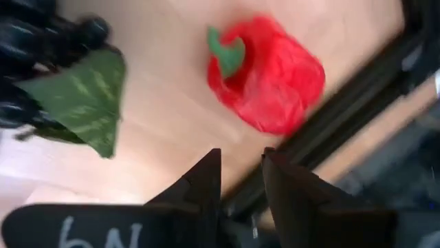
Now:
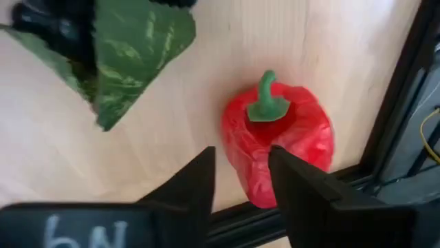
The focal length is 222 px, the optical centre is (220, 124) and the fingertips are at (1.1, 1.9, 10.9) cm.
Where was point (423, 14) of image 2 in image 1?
out of view
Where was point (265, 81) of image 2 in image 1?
[212, 41]
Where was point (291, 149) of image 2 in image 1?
[260, 88]
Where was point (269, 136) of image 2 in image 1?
[241, 83]
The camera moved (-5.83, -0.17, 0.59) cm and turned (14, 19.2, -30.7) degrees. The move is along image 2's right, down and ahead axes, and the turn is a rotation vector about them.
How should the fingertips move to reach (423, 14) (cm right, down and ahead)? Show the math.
Match in image 1: out of view, so can't triangulate
Depth by eye ≈ 16.7 cm
Right of the camera = (x − centre x) × depth ÷ focal length = (423 − 220) × 16.7 ÷ 222 = 15.3 cm
Down from the camera = (y − centre y) × depth ÷ focal length = (14 − 124) × 16.7 ÷ 222 = -8.3 cm
Offset = (right, down, depth) − fingertips = (15.3, -8.3, 16.7) − (1.1, 1.9, 10.9) = (14.2, -10.2, 5.8) cm
Between the fingers? no
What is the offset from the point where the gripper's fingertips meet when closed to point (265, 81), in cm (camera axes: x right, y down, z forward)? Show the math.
Match in image 1: (212, 41)
Lens distortion: small
Corrected for the turn = (212, 41) rotated by (-14, -19.2, 30.7) degrees = (170, 83)
Parallax in x = 170 − 265 = -95 px
Pixels from centre = 170 − 220 = -50 px
Depth = (focal length × move right − pixels from centre × move ahead) ÷ parallax = (222 × (-5.83) − (-50) × 0.59) ÷ (-95) = (-1294.26 − (-29.5)) ÷ (-95) = -1264.76 ÷ (-95) = 13.3 cm
Right of the camera = (x − centre x) × depth ÷ focal length = (265 − 220) × 13.3 ÷ 222 = 2.7 cm
Down from the camera = (y − centre y) × depth ÷ focal length = (81 − 124) × 13.3 ÷ 222 = -2.6 cm
Offset = (right, down, depth) − fingertips = (2.7, -2.6, 13.3) − (1.1, 1.9, 10.9) = (1.6, -4.5, 2.4) cm
Between the fingers? no
